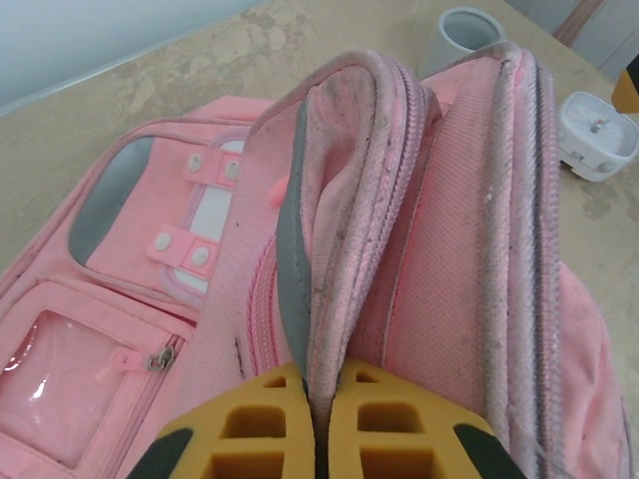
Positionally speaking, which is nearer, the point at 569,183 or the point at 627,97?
the point at 627,97

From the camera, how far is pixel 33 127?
39.0 cm

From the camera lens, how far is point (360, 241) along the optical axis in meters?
0.08

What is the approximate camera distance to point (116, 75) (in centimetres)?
43.1

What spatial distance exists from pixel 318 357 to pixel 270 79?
0.44 meters

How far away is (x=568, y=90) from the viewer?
0.51 metres

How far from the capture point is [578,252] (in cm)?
40.6

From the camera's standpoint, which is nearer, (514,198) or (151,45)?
(514,198)

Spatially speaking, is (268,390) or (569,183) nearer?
(268,390)

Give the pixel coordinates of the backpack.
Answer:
(349, 200)

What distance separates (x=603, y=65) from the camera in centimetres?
58.3

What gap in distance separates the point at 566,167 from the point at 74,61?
0.58 m

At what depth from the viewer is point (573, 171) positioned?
43.6 centimetres

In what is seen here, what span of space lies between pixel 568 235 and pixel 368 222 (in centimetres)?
42.6

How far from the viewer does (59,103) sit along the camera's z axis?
40.6cm

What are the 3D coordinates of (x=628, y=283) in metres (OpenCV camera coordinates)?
(0.321, 0.046, 0.398)

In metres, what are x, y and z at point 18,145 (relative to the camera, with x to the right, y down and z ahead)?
(-0.291, -0.092, 0.379)
